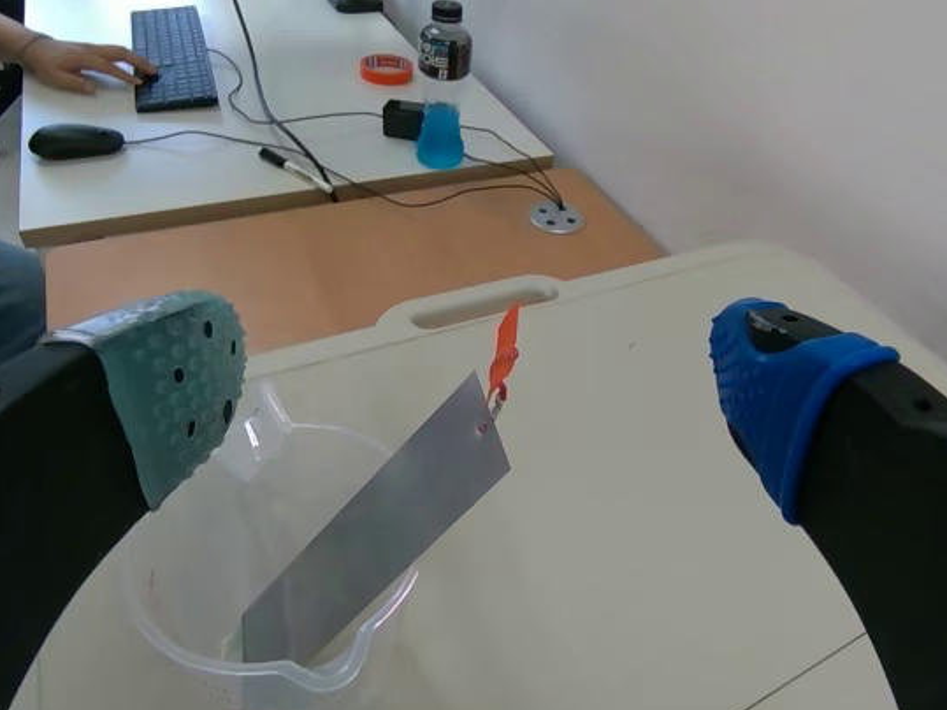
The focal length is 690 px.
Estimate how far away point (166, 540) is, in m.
0.23
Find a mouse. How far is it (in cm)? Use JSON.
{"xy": [72, 143], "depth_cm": 87.6}
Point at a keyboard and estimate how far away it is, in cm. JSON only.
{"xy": [176, 57], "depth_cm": 111.5}
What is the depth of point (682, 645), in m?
0.30
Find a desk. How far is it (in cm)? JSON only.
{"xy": [232, 152], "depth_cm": 94.7}
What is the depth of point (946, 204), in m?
0.58
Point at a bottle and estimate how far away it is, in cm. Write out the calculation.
Location: (440, 108)
Opposite edges: (439, 168), (448, 1)
Size in pixels = √((448 − 439)² + (168 − 1)²) = 167 px
Actual size ≈ 22.3 cm
Depth = focal length × actual size / size in pixels = 690 × 22.3 / 167 = 92.1 cm
